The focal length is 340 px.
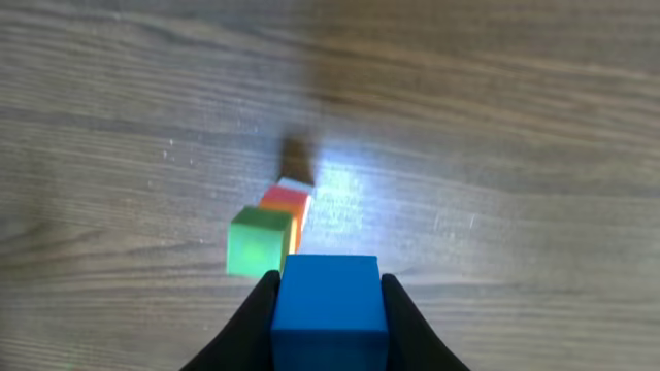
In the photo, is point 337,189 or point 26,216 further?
point 26,216

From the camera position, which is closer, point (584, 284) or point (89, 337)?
point (584, 284)

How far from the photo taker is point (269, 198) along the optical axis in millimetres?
205

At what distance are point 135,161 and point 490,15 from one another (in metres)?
0.274

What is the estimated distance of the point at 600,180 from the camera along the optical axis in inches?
9.57

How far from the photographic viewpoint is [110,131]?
25.4 cm

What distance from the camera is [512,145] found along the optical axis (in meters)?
0.240

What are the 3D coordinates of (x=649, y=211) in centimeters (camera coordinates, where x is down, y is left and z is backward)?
(1.7, -23.6, -24.7)

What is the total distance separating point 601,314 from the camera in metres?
0.272

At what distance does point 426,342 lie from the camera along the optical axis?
6.5cm

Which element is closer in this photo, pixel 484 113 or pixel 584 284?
pixel 484 113

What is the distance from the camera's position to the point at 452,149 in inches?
9.55

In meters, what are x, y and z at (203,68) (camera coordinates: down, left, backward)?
(-0.086, 0.088, -0.238)

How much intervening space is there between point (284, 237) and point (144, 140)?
0.162m

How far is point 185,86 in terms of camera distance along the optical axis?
0.793ft

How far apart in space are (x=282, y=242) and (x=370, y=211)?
0.113m

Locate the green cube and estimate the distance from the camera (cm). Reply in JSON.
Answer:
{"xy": [257, 239], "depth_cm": 15.9}

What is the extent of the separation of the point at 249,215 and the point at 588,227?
251 millimetres

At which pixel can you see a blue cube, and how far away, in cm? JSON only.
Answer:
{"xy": [330, 296], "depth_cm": 8.0}
